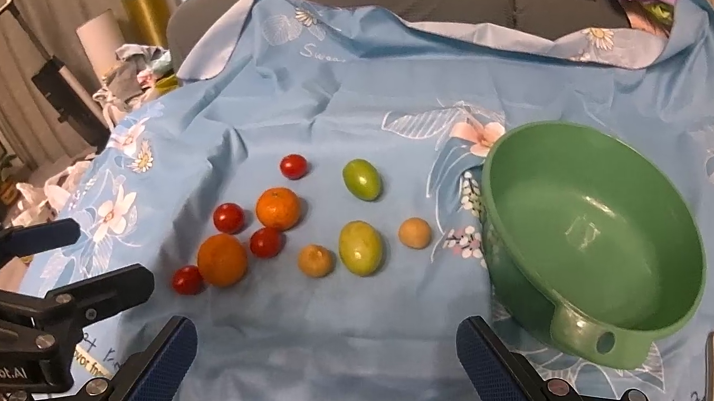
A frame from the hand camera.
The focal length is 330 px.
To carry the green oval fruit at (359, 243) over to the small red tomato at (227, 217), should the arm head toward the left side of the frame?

Yes.

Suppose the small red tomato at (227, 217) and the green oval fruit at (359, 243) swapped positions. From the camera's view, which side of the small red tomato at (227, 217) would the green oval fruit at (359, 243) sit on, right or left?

Left.

